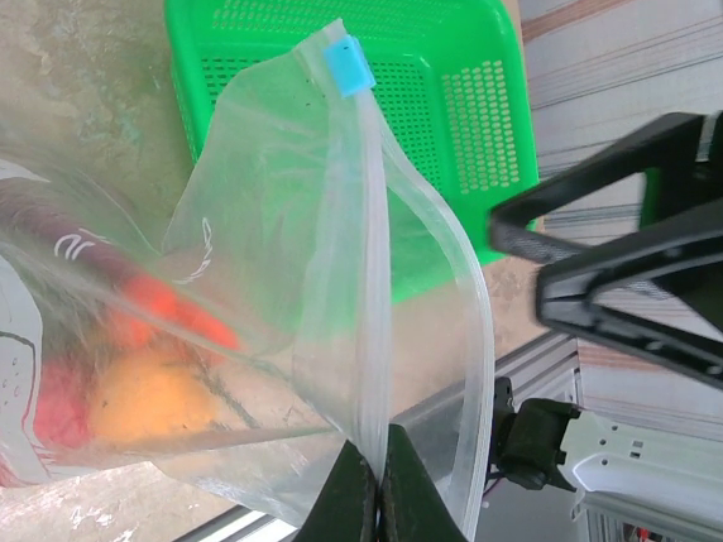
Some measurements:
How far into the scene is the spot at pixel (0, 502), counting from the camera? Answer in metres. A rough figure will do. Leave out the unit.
0.30

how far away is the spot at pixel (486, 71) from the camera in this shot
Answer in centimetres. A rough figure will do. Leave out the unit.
52

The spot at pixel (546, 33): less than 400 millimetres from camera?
No.

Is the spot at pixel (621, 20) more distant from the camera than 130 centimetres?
No.

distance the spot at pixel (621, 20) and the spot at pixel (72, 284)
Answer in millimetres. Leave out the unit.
738

